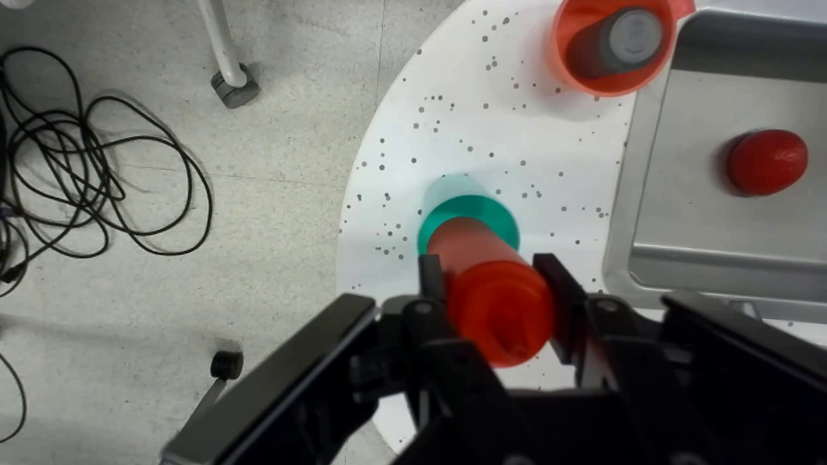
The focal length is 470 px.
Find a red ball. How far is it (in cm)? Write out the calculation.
Pixel: (767, 157)
Opposite edges: (759, 131), (776, 192)
Size in pixels = sqrt((776 - 759)^2 + (192 - 131)^2) = 63 px
Real size ≈ 4.3 cm
Depth = focal length * real size / size in pixels = 470 * 4.3 / 63 = 32.1 cm
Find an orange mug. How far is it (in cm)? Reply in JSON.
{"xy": [616, 81], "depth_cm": 23.2}
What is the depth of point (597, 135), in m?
0.276
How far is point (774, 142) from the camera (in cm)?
31.6
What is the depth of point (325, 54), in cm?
79.8
